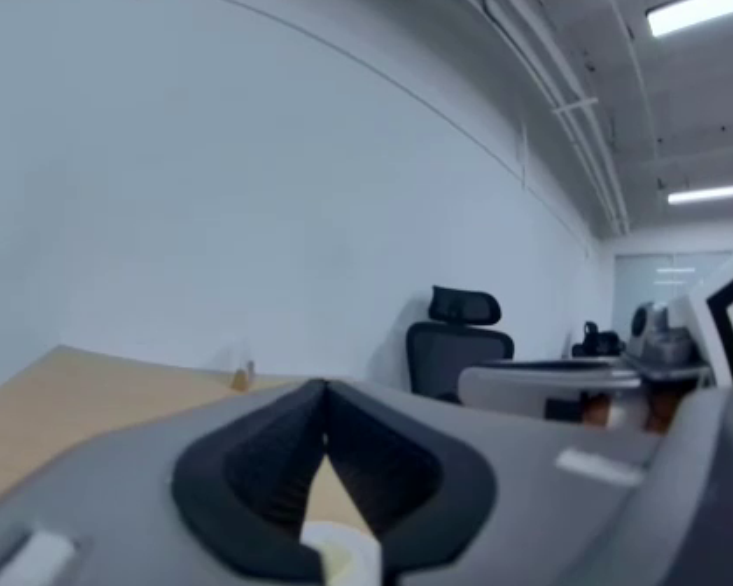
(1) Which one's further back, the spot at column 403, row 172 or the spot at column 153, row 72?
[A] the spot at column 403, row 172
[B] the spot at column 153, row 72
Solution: A
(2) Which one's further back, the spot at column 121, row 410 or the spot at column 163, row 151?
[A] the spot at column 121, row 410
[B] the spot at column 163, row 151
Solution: B
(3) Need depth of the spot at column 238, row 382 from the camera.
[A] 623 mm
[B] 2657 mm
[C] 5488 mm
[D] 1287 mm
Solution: A
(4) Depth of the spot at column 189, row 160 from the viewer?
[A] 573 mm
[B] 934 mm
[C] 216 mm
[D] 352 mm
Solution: A
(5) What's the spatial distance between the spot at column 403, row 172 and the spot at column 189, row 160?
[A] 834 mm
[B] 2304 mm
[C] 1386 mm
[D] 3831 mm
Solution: A
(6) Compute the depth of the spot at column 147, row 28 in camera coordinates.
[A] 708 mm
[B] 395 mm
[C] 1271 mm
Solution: B
